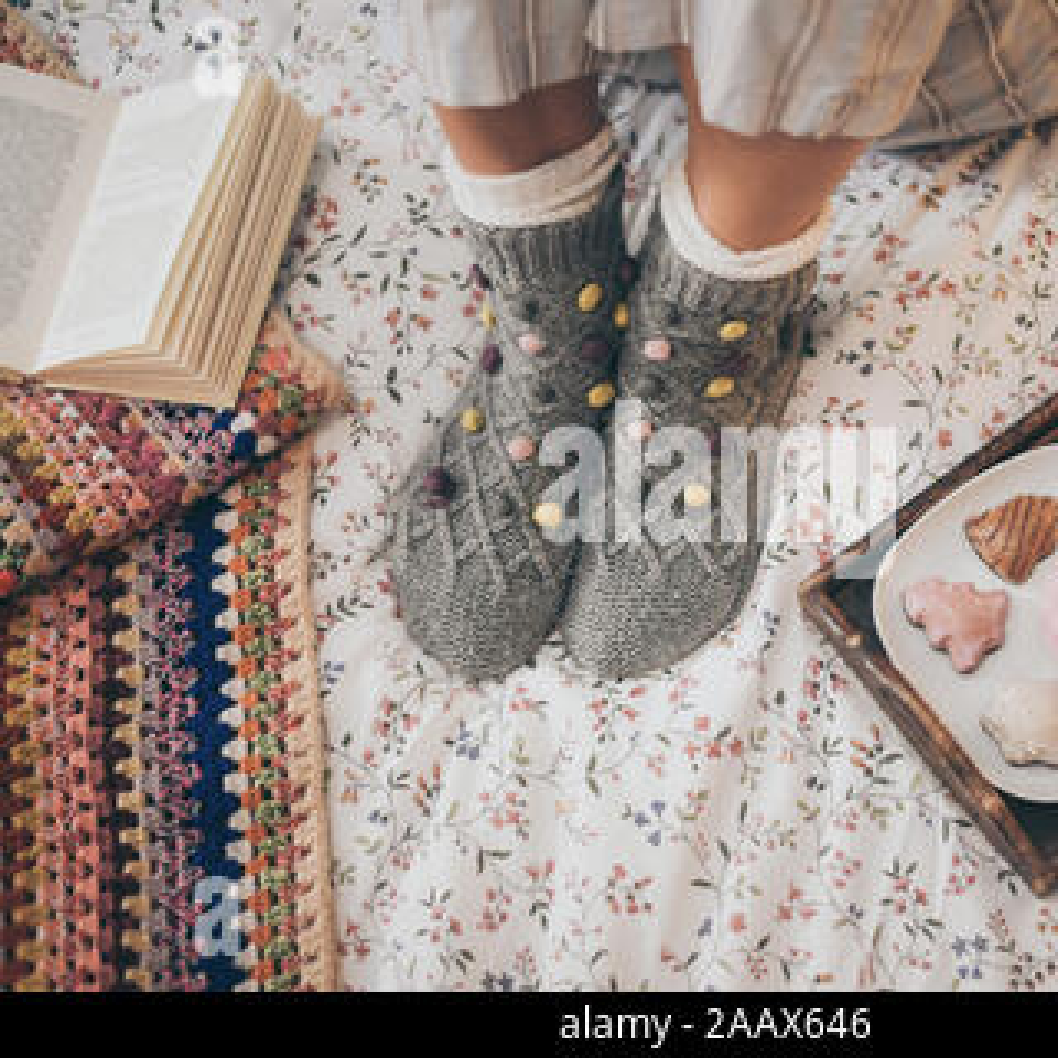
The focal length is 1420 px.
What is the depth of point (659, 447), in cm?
75.4
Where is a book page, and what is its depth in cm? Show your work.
Pixel: (137, 219)
Opposite edges: (77, 358), (193, 87)
Apparent span = √((193 − 77)² + (358 − 87)²) = 295 px
Physical span ≈ 16.2 cm
Depth = focal length × physical span ÷ apparent span = 1420 × 16.2 ÷ 295 = 78.0 cm
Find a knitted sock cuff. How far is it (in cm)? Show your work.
Pixel: (715, 285)
Opposite edges: (643, 266), (801, 299)
Apparent span = √((801 − 643)² + (299 − 266)²) = 161 px
Physical span ≈ 7.7 cm
Depth = focal length × physical span ÷ apparent span = 1420 × 7.7 ÷ 161 = 67.9 cm
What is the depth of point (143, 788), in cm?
72.3
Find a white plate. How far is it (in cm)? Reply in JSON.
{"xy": [1023, 646], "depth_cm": 72.1}
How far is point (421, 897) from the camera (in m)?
0.712
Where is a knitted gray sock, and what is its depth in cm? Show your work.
Pixel: (497, 447)
Opposite edges: (451, 666), (616, 170)
Apparent span = √((616 − 451)² + (666 − 170)²) = 523 px
Physical span ≈ 27.6 cm
Depth = focal length × physical span ÷ apparent span = 1420 × 27.6 ÷ 523 = 74.9 cm
